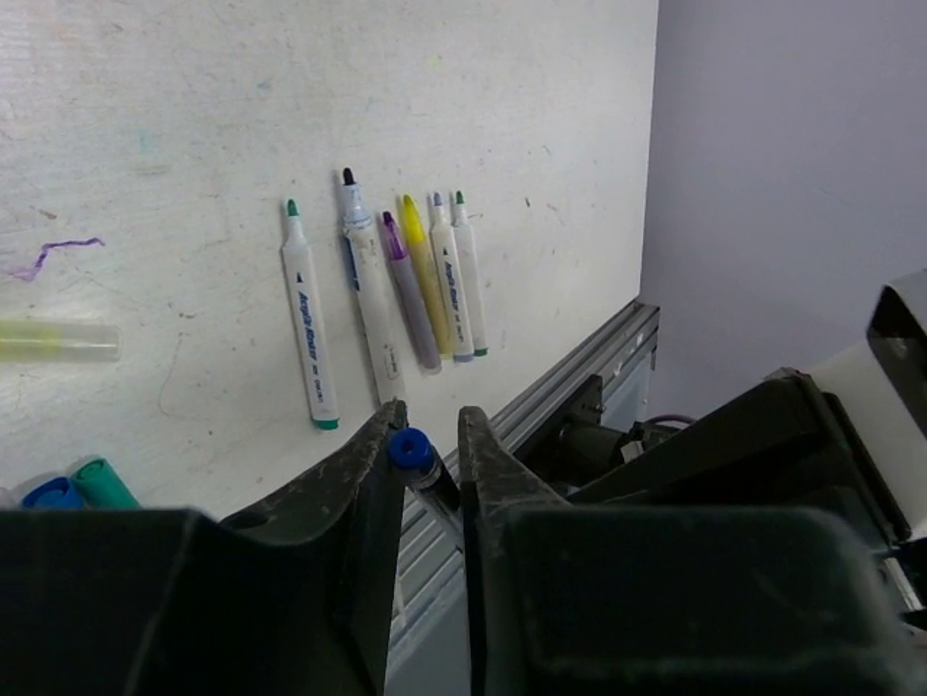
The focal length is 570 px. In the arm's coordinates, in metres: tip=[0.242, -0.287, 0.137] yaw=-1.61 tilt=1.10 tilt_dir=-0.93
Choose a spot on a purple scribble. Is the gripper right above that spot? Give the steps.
Purple scribble: at (71, 242)
Going straight down, the gripper lands at: (168, 345)
Offset right in the picture ≈ -0.027 m
Offset up in the picture ≈ 0.041 m
Picture right, in the arm's axes = (cos(yaw), sin(yaw)) = (cos(-1.61), sin(-1.61)) = (-0.039, -0.999)
Picture up, in the arm's axes = (-sin(yaw), cos(yaw)) = (0.999, -0.039)
Move = offset right × picture right + offset up × picture up = -0.027 × (-0.039, -0.999) + 0.041 × (0.999, -0.039) = (0.042, 0.025) m
Target = tip + move = (0.242, -0.287) + (0.042, 0.025) = (0.284, -0.262) m
Length of the move = √(0.042² + 0.025²) = 0.049 m
Lined up (within 0.02 m)? 0.049 ≥ 0.02, so no
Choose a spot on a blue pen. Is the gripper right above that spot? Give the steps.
Blue pen: at (410, 447)
Going straight down, the gripper lands at: (168, 345)
Offset right in the picture ≈ -0.026 m (as if seen from straight overhead; perspective puts the point's pixel right of the landing spot)
Offset up in the picture ≈ 0.006 m (as if seen from straight overhead; perspective puts the point's pixel below the landing spot)
Picture right, in the arm's axes = (cos(yaw), sin(yaw)) = (cos(-1.61), sin(-1.61)) = (-0.039, -0.999)
Picture up, in the arm's axes = (-sin(yaw), cos(yaw)) = (0.999, -0.039)
Move = offset right × picture right + offset up × picture up = -0.026 × (-0.039, -0.999) + 0.006 × (0.999, -0.039) = (0.007, 0.026) m
Target = tip + move = (0.242, -0.287) + (0.007, 0.026) = (0.249, -0.261) m
Length of the move = √(0.007² + 0.026²) = 0.027 m
Lined up (within 0.02 m)? 0.027 ≥ 0.02, so no
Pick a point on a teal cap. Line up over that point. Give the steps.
Teal cap: at (105, 482)
Going straight down, the gripper lands at: (168, 345)
Offset right in the picture ≈ -0.033 m
Offset up in the picture ≈ -0.040 m
Picture right, in the arm's axes = (cos(yaw), sin(yaw)) = (cos(-1.61), sin(-1.61)) = (-0.039, -0.999)
Picture up, in the arm's axes = (-sin(yaw), cos(yaw)) = (0.999, -0.039)
Move = offset right × picture right + offset up × picture up = -0.033 × (-0.039, -0.999) + (-0.040) × (0.999, -0.039) = (-0.039, 0.035) m
Target = tip + move = (0.242, -0.287) + (-0.039, 0.035) = (0.203, -0.252) m
Length of the move = √((-0.039)² + 0.035²) = 0.052 m
Lined up to begin with (within 0.02 m)? 0.052 ≥ 0.02, so no
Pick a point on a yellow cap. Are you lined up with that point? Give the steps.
Yellow cap: at (58, 341)
Going straight down, the gripper lands at: (168, 345)
Offset right in the picture ≈ -0.035 m
Offset up in the picture ≈ 0.010 m
Picture right, in the arm's axes = (cos(yaw), sin(yaw)) = (cos(-1.61), sin(-1.61)) = (-0.039, -0.999)
Picture up, in the arm's axes = (-sin(yaw), cos(yaw)) = (0.999, -0.039)
Move = offset right × picture right + offset up × picture up = -0.035 × (-0.039, -0.999) + 0.010 × (0.999, -0.039) = (0.011, 0.035) m
Target = tip + move = (0.242, -0.287) + (0.011, 0.035) = (0.253, -0.252) m
Length of the move = √(0.011² + 0.035²) = 0.037 m
Lined up (within 0.02 m)? 0.037 ≥ 0.02, so no
